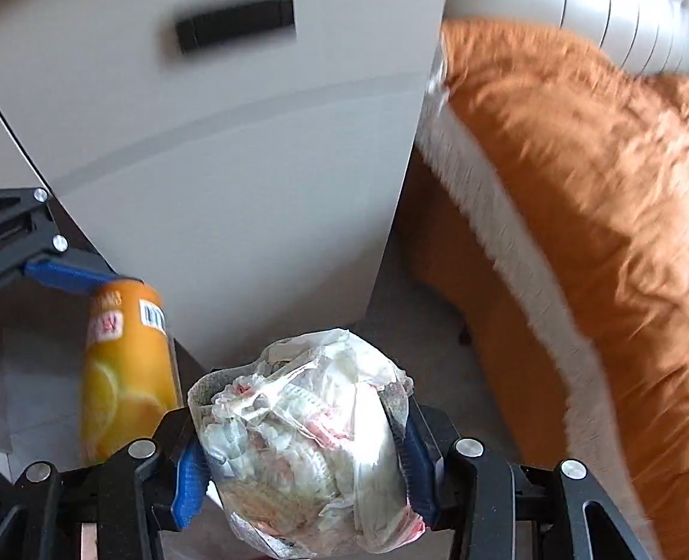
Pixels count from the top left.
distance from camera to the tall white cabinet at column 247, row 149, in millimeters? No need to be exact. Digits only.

272

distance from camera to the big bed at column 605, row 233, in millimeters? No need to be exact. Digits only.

359

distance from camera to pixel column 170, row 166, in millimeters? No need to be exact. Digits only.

247

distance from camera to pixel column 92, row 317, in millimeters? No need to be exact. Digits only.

131

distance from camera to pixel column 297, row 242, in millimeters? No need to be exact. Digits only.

417

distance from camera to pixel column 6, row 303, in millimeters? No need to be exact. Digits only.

766

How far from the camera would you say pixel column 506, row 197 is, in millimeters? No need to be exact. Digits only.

444

